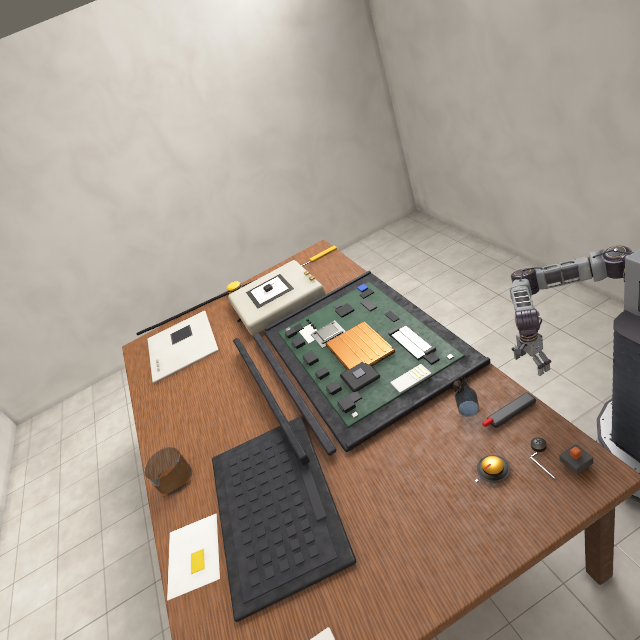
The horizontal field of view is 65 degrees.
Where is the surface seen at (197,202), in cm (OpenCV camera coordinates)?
(-108.3, -103.9, 440.6)

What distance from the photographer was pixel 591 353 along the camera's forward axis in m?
3.13

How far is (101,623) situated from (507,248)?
3.92 meters

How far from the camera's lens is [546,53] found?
2.92 m

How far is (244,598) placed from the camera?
5.902ft

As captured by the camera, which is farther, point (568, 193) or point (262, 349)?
point (568, 193)

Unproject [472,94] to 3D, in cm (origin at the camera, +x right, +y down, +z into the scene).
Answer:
(112.2, -165.9, 366.5)

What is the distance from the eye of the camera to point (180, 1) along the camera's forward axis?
146.11 inches

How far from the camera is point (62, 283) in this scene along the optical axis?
4244 millimetres

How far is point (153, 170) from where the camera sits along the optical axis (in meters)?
4.14

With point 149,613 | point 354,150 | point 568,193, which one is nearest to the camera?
point 149,613

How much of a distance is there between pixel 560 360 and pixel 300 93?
3051 millimetres

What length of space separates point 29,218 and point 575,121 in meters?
3.95

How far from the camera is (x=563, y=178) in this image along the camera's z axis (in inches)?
129.30

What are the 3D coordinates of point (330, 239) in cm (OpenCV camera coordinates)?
(10.8, -82.6, 511.3)

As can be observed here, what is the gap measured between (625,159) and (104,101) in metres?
3.58

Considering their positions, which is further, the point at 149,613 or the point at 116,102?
the point at 116,102

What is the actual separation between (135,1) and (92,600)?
13.133 ft

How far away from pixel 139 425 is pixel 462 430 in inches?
70.04

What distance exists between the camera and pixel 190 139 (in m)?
4.16

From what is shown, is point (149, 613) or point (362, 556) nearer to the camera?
point (362, 556)

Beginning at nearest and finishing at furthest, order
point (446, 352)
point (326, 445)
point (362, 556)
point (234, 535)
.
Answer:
point (362, 556) < point (234, 535) < point (326, 445) < point (446, 352)

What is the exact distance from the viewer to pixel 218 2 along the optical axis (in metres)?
3.81
